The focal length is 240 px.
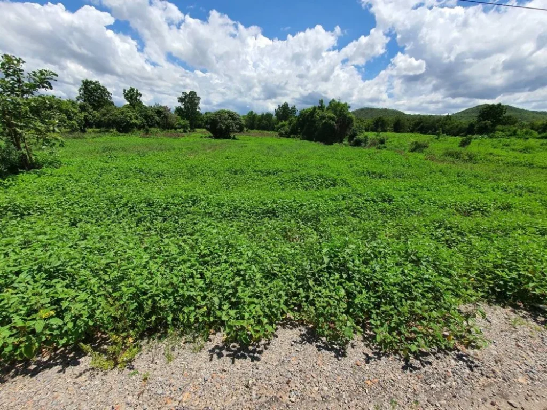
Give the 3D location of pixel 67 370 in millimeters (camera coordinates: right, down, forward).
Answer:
(-2461, 1977, 2867)

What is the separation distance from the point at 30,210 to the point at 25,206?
0.61 feet

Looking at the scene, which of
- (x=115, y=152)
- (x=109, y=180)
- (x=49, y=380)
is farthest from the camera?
(x=115, y=152)

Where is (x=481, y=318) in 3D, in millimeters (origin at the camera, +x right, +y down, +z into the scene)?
(3351, 1828, 3875)

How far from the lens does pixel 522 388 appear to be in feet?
9.20

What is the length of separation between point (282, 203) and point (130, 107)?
52.2 metres

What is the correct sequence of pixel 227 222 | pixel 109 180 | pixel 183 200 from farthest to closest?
pixel 109 180
pixel 183 200
pixel 227 222

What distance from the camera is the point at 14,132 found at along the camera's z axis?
10844mm

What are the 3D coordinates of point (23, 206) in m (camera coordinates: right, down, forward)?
(-7.02, 0.04, 6.76)

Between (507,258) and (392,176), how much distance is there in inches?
398

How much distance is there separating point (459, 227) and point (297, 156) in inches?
580

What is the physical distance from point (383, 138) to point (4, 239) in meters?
39.5

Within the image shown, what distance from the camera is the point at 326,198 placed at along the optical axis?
9320 mm

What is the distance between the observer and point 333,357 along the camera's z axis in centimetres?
316

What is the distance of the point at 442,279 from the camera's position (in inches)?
159

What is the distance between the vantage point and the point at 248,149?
23312mm

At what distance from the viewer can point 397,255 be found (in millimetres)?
4617

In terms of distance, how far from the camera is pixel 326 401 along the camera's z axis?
2.66 meters

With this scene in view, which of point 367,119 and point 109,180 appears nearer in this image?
point 109,180

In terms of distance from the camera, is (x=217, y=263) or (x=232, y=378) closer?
(x=232, y=378)

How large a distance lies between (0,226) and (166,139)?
91.5 ft

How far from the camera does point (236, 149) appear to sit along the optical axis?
23.1 metres

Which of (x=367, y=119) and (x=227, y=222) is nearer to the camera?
(x=227, y=222)
